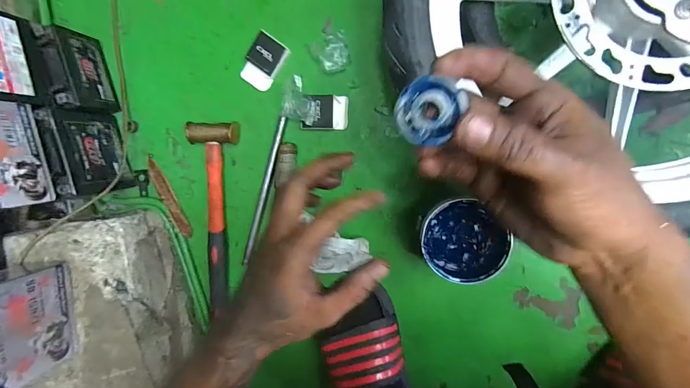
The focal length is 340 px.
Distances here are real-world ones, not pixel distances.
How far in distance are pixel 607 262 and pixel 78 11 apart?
2.477 feet

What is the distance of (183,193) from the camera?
1.748ft

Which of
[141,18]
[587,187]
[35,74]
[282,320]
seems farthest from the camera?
[141,18]

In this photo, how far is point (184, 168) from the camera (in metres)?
0.533

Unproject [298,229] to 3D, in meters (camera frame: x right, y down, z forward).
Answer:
(-0.036, 0.028, 0.263)

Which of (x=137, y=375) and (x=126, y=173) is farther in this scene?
(x=126, y=173)

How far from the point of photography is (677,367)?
7.55 inches

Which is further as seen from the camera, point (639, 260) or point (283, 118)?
point (283, 118)

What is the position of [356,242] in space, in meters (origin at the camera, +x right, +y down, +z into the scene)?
(0.016, 0.068, 0.479)

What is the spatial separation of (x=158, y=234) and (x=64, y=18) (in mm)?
367

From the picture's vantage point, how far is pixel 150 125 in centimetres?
52.1

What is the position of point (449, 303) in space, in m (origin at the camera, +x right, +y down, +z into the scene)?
(0.160, 0.166, 0.517)

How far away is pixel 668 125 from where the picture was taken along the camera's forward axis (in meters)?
0.443

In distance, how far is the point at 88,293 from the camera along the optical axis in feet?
1.471

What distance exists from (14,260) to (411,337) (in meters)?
0.560

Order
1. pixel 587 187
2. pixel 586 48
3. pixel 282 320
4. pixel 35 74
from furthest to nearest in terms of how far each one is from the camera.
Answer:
pixel 35 74
pixel 586 48
pixel 282 320
pixel 587 187

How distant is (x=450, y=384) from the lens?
20.47 inches

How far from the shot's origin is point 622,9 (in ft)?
0.950

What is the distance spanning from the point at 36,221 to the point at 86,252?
13.3 cm

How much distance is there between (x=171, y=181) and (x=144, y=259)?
123mm

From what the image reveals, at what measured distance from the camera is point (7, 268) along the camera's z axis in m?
0.442

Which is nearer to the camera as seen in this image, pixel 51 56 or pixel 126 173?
pixel 51 56

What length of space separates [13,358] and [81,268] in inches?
4.39
